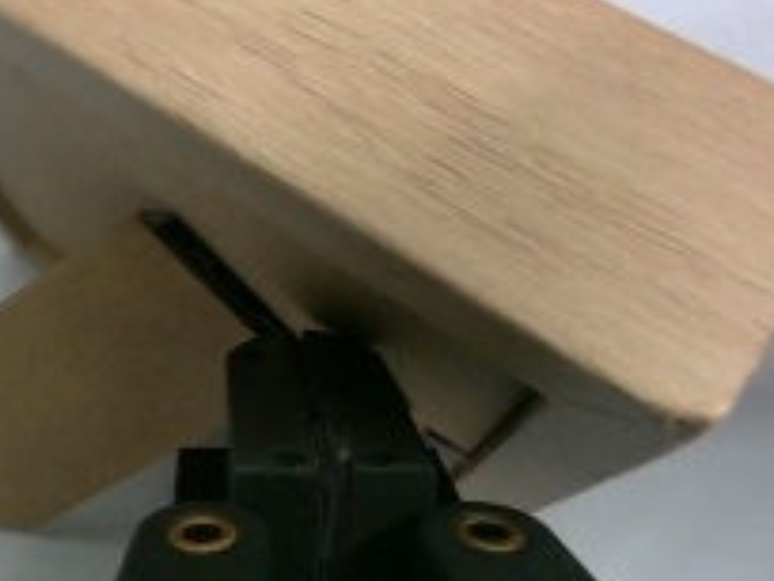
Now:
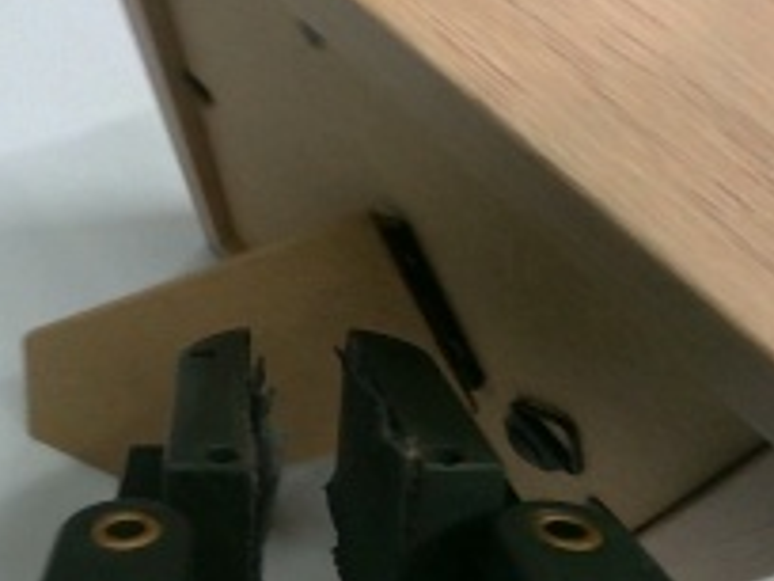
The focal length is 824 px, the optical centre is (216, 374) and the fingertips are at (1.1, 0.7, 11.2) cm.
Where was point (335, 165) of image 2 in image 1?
[93, 169]
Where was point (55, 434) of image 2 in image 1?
out of view
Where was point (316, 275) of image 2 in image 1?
[103, 289]
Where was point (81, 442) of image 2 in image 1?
out of view
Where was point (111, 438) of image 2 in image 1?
out of view
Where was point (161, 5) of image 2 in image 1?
out of view
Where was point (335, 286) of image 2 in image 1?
[124, 295]
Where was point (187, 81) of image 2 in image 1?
out of view
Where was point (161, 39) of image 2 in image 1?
out of view
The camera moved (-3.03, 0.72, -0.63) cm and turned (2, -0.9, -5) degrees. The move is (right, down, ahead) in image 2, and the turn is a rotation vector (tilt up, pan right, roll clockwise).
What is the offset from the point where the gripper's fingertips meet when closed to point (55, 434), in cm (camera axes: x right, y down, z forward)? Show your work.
In image 1: out of view, so can't triangulate
Estimated depth ≈ 16.1 cm
Right of the camera = (x - centre x) * depth / focal length = (55 - 216) * 16.1 / 824 = -3.1 cm
Down from the camera = (y - centre y) * depth / focal length = (434 - 374) * 16.1 / 824 = 1.2 cm
From the fingertips = (right, down, depth) - fingertips = (-3.1, 1.2, 16.1) - (1.1, 0.7, 11.2) = (-4.2, 0.5, 4.9) cm
Is that point where the fingertips would close? no
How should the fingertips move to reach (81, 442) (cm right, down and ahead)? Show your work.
In image 1: out of view, so can't triangulate
Estimated depth ≈ 16.0 cm
Right of the camera = (x - centre x) * depth / focal length = (81 - 216) * 16.0 / 824 = -2.6 cm
Down from the camera = (y - centre y) * depth / focal length = (442 - 374) * 16.0 / 824 = 1.3 cm
From the fingertips = (right, down, depth) - fingertips = (-2.6, 1.3, 16.0) - (1.1, 0.7, 11.2) = (-3.7, 0.6, 4.8) cm
Is that point where the fingertips would close? no
